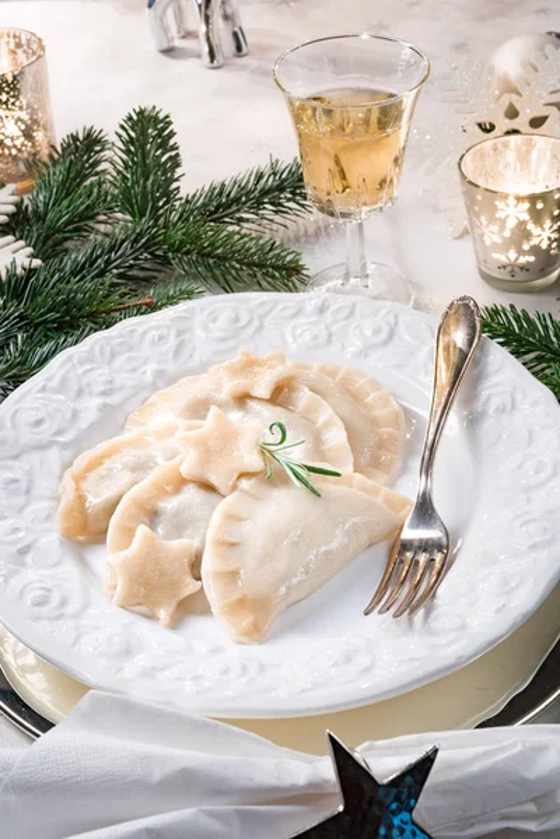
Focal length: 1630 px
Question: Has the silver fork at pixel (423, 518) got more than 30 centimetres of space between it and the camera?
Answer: yes

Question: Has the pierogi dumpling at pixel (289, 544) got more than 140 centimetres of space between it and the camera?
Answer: no

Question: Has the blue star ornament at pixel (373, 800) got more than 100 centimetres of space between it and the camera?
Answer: no

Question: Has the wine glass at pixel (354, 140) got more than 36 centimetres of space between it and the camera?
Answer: yes

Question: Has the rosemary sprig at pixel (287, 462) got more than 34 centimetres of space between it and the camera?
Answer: yes

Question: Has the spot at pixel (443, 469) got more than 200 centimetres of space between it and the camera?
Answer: no

